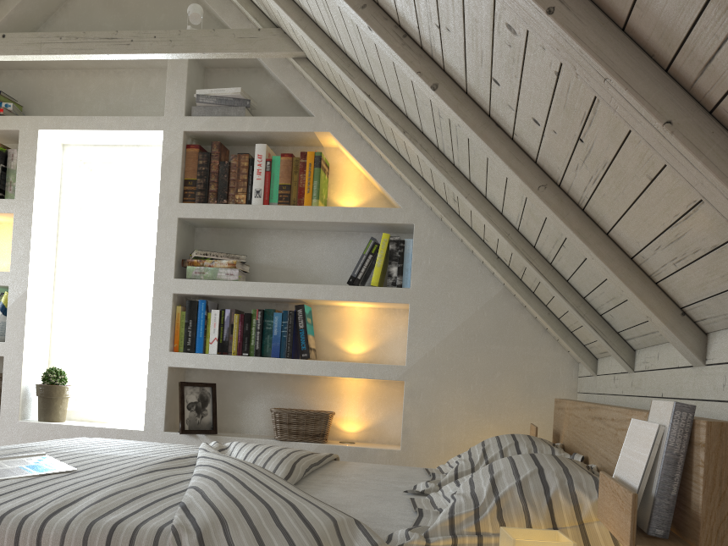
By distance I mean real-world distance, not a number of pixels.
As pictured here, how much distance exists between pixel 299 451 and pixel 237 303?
1258 millimetres

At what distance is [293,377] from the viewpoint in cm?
333

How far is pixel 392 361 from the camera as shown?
3274 mm

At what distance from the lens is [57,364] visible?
3.51 meters

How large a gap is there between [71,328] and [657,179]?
3.20 meters

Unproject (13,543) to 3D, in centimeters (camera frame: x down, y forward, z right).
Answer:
(47, 125, -62)

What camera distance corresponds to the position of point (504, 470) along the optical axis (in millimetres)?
1415

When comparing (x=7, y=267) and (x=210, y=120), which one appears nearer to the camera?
(x=210, y=120)

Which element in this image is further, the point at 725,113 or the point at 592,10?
the point at 592,10

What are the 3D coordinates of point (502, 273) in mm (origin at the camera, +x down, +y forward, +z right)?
(5, 2576, 474)

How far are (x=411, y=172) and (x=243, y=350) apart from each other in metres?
1.11

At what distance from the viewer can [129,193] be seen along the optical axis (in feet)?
12.3

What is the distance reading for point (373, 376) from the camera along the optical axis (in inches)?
121

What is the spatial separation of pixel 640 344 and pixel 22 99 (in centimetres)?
319

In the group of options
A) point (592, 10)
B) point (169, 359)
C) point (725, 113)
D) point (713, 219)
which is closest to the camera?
point (725, 113)

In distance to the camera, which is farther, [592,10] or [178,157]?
[178,157]

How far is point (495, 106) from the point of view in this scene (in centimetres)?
135

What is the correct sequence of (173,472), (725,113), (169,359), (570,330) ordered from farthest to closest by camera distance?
(169,359) > (570,330) > (173,472) > (725,113)

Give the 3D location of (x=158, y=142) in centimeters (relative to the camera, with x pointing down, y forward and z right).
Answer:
(-60, 355, -95)

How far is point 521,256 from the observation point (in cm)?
198

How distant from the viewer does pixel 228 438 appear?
123 inches

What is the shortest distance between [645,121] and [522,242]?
1.18m

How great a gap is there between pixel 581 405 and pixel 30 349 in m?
2.52
